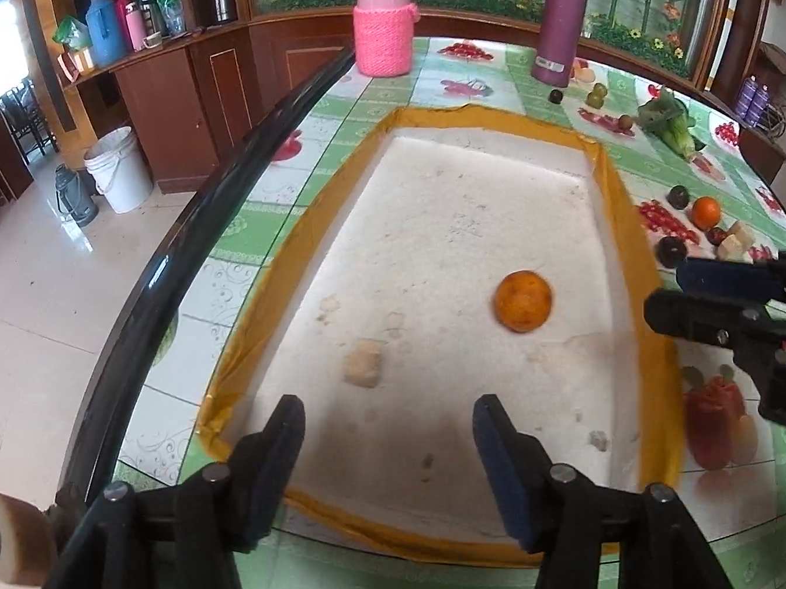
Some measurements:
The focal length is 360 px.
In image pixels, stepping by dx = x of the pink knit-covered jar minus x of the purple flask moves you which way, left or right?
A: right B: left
B
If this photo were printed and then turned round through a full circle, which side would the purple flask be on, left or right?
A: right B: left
A
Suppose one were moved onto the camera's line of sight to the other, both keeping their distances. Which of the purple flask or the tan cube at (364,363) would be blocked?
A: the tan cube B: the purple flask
B
